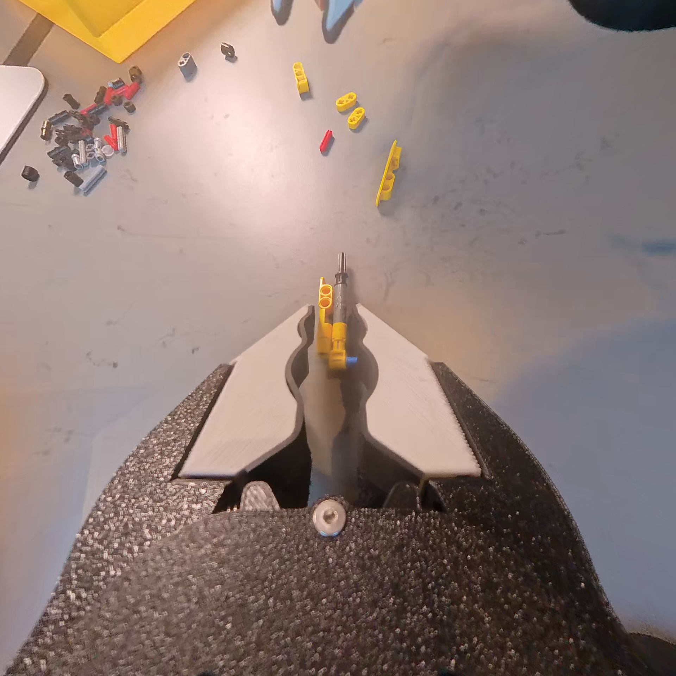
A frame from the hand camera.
Operator: Depth of the shorter yellow beam at (301, 76) from the viewer? [cm] Round it.
Robot: 21cm.
Operator: So which is further, the black axle at (342, 263) or the grey connector at (187, 65)?
Robot: The grey connector.
Operator: Depth reading at the small yellow assembly at (336, 340)? [cm] Round it.
Robot: 14cm.
Operator: please estimate depth for point (670, 210)
[cm] Round it.
Robot: 16cm.
Operator: I'd like to know the distance between the black axle at (342, 263) and the shorter yellow beam at (301, 76). [cm] Round it.
Robot: 16cm.
Operator: Which one is closer up, point (662, 135) or point (51, 628)?
Robot: Point (51, 628).
Operator: What is the depth value of point (354, 189)? [cm] Round it.
Robot: 19cm.
